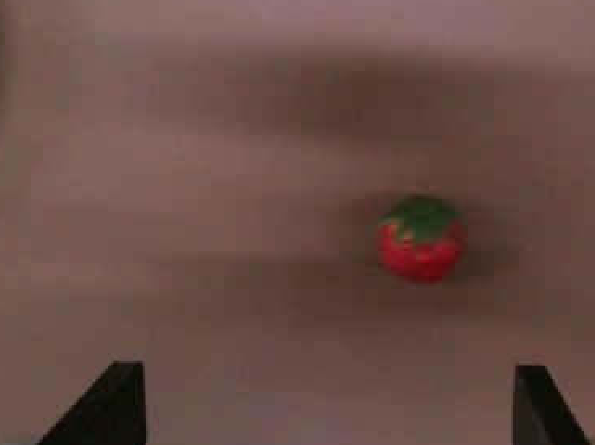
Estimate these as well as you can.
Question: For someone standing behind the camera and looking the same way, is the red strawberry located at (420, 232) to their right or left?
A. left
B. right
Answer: B.

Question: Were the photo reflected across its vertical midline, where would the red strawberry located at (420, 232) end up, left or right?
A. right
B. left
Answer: B.

